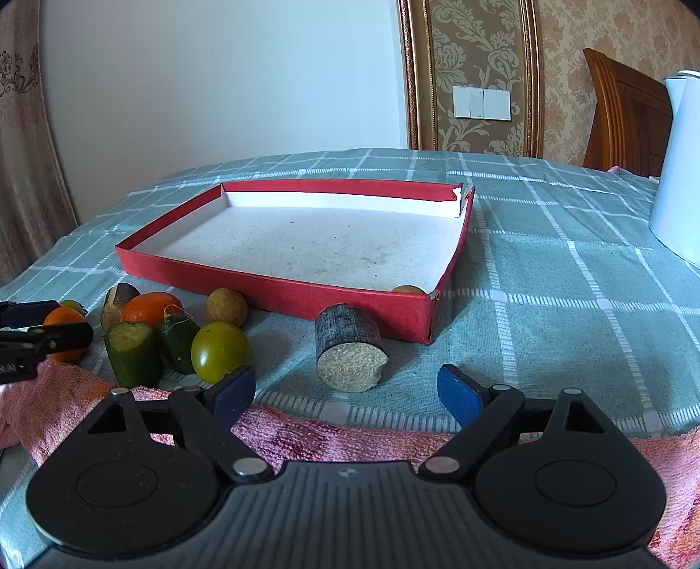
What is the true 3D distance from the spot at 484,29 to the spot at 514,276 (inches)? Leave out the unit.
31.9

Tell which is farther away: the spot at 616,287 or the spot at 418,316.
spot at 616,287

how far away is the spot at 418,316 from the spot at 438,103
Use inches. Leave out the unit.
30.5

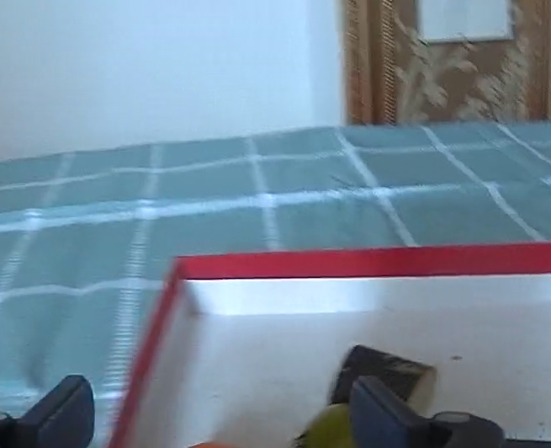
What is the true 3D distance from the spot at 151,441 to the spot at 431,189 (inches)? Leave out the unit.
12.5

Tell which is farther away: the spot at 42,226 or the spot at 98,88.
spot at 98,88

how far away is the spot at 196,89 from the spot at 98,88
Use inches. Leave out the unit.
5.3

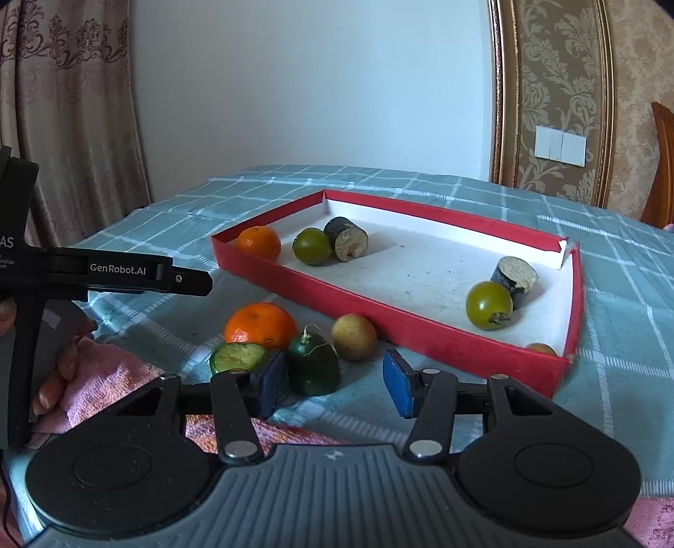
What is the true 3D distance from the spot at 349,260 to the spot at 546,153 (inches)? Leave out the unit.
29.1

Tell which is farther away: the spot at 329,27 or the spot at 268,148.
spot at 268,148

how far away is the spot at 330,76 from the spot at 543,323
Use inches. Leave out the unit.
34.0

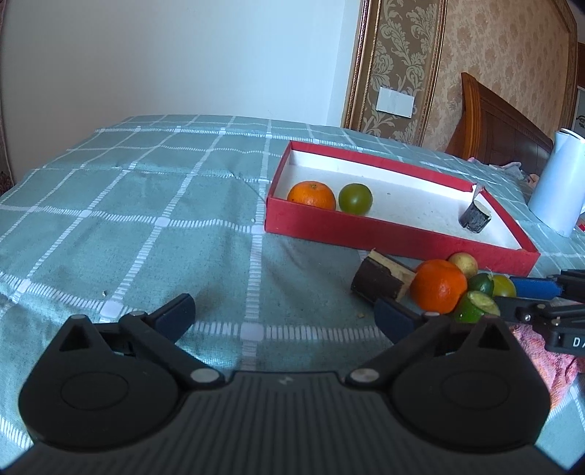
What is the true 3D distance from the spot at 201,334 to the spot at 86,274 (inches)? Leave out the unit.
4.0

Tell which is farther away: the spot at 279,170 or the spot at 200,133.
spot at 200,133

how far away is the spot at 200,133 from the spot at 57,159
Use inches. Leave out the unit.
10.6

